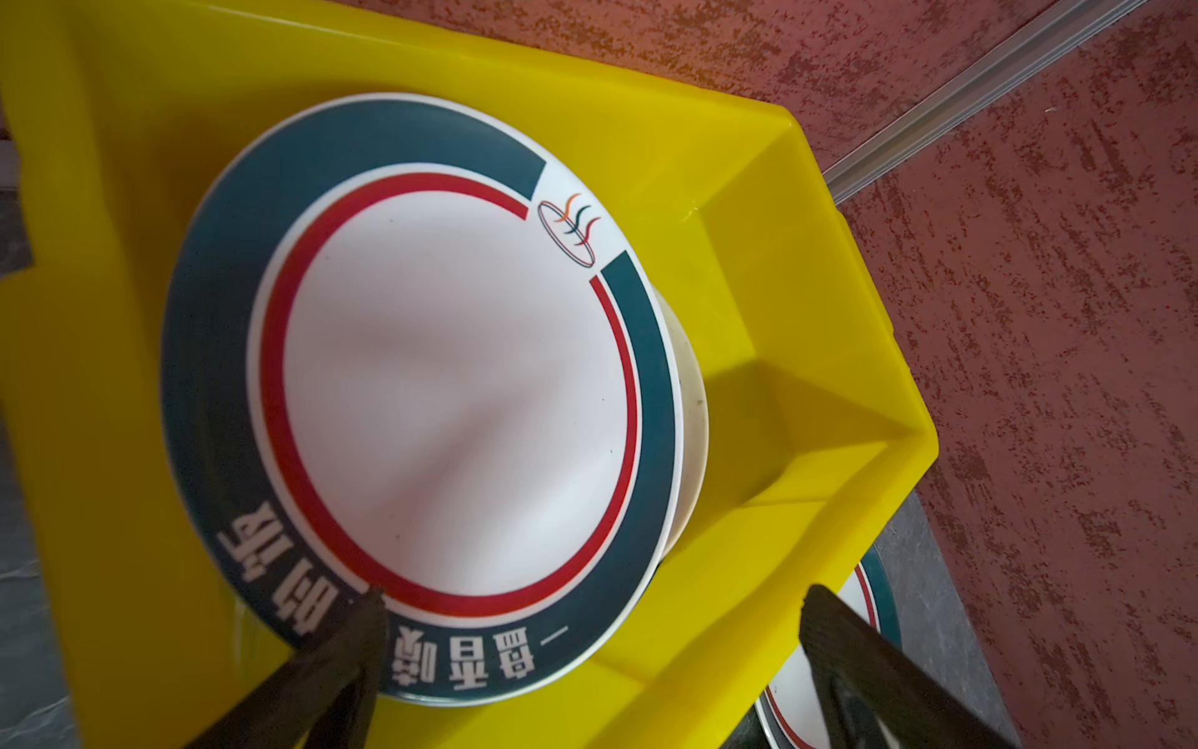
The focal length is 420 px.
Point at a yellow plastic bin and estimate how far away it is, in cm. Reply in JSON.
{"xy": [139, 87], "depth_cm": 11.1}
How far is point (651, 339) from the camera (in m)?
0.20
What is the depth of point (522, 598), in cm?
13.1
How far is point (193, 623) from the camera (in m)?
0.08
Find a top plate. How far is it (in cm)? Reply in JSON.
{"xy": [422, 407], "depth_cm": 13.8}
